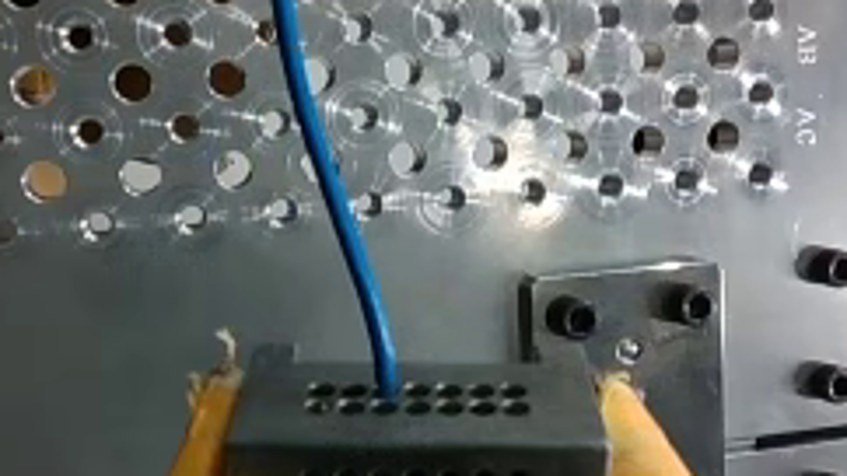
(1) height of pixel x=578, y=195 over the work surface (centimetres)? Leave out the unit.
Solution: 0.0
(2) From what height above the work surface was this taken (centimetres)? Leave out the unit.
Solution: 23.7
